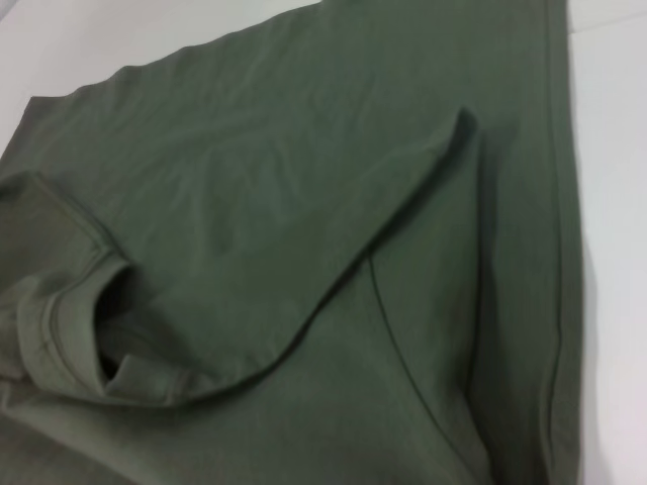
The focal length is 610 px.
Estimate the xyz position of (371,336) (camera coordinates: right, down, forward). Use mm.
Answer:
(18, 39, 263)

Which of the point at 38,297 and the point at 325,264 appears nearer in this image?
the point at 325,264

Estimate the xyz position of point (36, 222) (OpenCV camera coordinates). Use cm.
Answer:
(-22.7, -1.8, 48.0)

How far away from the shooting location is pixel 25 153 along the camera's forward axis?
579 mm

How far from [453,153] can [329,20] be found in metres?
0.212

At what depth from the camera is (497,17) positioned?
0.367m

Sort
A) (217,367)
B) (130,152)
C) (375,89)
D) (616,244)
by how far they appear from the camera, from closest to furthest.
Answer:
(616,244)
(217,367)
(375,89)
(130,152)

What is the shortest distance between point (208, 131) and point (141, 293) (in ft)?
0.469

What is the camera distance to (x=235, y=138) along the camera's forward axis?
0.423 m

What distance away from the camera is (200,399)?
284 millimetres

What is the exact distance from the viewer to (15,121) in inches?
26.32

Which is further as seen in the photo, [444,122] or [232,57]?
[232,57]

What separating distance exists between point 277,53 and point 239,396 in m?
0.294

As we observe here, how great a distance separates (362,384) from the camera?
25.0cm

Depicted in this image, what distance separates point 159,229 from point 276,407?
0.177 m

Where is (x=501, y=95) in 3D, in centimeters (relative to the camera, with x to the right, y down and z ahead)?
(9.0, -7.9, 32.2)

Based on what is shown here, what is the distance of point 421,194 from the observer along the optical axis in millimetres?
301

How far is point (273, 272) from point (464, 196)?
105 millimetres

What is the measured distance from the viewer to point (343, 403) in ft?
0.816

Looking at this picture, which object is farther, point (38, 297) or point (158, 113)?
point (158, 113)

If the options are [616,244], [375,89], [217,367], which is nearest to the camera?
[616,244]

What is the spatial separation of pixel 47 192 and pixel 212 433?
32.3 centimetres

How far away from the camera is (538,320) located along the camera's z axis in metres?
0.233
